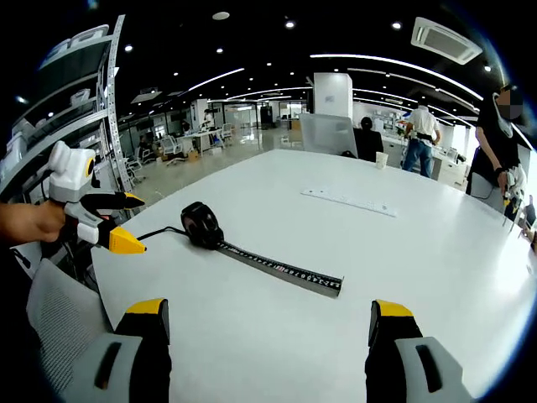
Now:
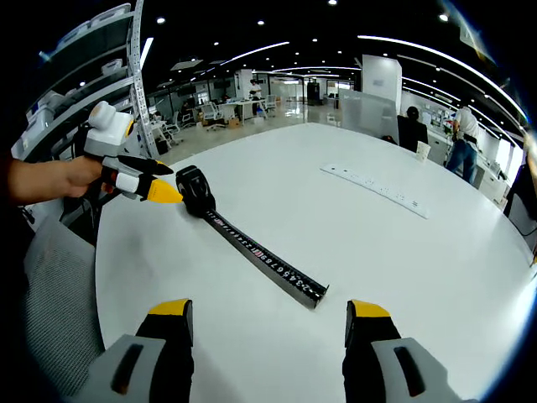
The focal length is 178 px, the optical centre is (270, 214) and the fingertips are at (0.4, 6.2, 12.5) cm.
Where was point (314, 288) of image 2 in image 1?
[333, 281]
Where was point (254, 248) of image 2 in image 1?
[275, 265]
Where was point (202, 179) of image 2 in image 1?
[211, 214]
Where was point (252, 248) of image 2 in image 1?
[273, 266]
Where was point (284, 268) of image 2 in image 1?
[306, 274]
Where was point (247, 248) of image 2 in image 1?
[269, 267]
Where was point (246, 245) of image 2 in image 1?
[267, 265]
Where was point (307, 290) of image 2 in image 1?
[329, 284]
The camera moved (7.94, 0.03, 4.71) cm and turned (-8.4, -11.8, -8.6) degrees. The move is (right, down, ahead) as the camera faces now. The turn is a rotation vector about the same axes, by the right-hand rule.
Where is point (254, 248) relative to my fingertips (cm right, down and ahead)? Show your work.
Same point in image 1: (275, 265)
Lens distortion: small
With the camera's turn undone = (275, 265) rotated by (8.4, 11.8, 8.6) degrees = (306, 241)
Parallax in x = 306 − 254 = 52 px
Pixels from centre = 306 − 270 = 36 px
Depth = (focal length × move right − pixels from centre × move ahead) / parallax = (178 × 7.94 − 36 × 4.71) / 52 = (1413.32 − 169.56) / 52 = 1243.76 / 52 = 23.9 cm
Right of the camera = (x − centre x) × depth / focal length = (254 − 270) × 23.9 / 178 = -2.1 cm
Down from the camera = (y − centre y) × depth / focal length = (248 − 214) × 23.9 / 178 = 4.6 cm
From the fingertips = (right, down, depth) − fingertips = (-2.1, 4.6, 23.9) − (0.4, 6.2, 12.5) = (-2.5, -1.6, 11.4) cm
Between the fingers? no
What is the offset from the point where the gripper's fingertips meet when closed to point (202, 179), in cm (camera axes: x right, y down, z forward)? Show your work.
Same point in image 1: (211, 214)
Lens distortion: small
With the camera's turn undone = (211, 214) rotated by (8.4, 11.8, 8.6) degrees = (252, 182)
Parallax in x = 252 − 202 = 50 px
Pixels from centre = 252 − 270 = -18 px
Depth = (focal length × move right − pixels from centre × move ahead) / parallax = (178 × 7.94 − (-18) × 4.71) / 50 = (1413.32 − (-84.78)) / 50 = 1498.1 / 50 = 30.0 cm
Right of the camera ≈ -12.2 cm
Down from the camera ≈ -6.3 cm
From the fingertips = (right, down, depth) − fingertips = (-12.2, -6.3, 30.0) − (0.4, 6.2, 12.5) = (-12.6, -12.5, 17.5) cm
Between the fingers? no
